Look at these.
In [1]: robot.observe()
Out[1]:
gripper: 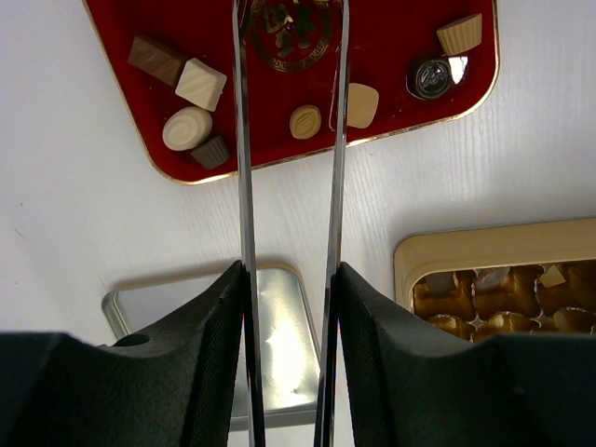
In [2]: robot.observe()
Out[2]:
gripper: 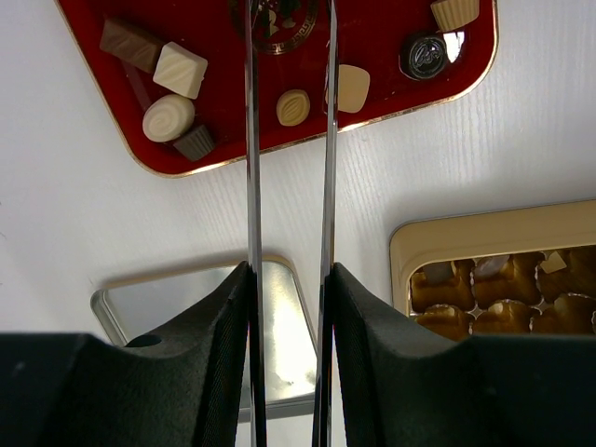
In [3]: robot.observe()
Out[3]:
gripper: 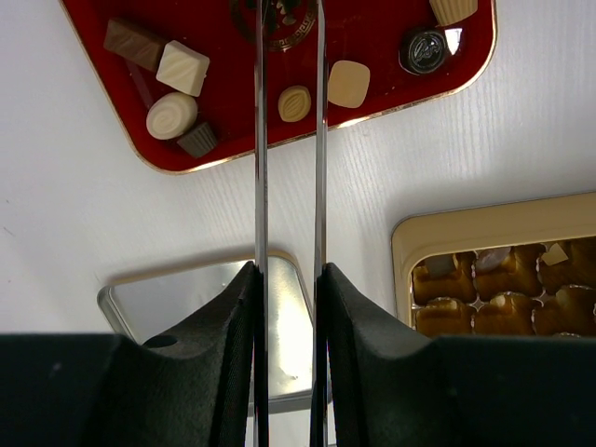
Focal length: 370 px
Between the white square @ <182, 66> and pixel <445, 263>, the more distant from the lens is pixel <445, 263>.
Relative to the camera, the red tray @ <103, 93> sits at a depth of 25.3 centimetres.
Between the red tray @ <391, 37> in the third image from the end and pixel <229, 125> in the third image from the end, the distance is 12.4 centimetres.
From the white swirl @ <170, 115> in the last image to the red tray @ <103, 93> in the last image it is 5.5 centimetres.
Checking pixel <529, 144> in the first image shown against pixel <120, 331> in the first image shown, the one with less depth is pixel <529, 144> in the first image shown.
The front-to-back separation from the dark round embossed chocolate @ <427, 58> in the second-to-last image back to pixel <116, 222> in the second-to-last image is 7.7 centimetres.
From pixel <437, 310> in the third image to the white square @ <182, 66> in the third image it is 26.4 centimetres.
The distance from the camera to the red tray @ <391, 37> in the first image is 23.5 centimetres.
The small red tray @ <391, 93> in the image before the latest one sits 23.7 centimetres from the camera.
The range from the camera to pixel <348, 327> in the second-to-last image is 9.0 centimetres.
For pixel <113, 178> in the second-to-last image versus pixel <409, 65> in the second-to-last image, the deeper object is pixel <113, 178> in the second-to-last image.
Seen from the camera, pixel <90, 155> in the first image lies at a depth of 28.2 centimetres.
